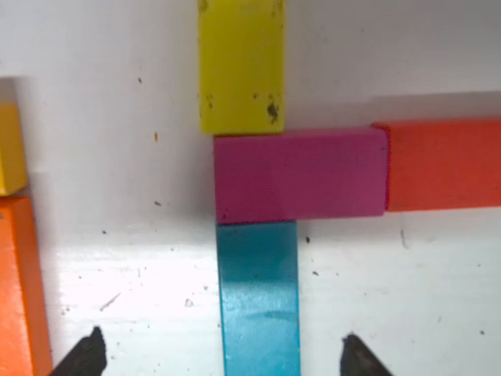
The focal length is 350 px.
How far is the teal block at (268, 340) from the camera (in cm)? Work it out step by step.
True span ≈ 2.9 cm
Edges: (222, 343), (300, 339)
Span in pixels = √((300 - 222)² + (343 - 339)²) = 78 px
Depth = focal length × true span / span in pixels = 350 × 2.9 / 78 = 13.0 cm
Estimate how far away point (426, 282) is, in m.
0.14
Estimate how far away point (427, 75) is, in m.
0.13
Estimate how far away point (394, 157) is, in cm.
12.1
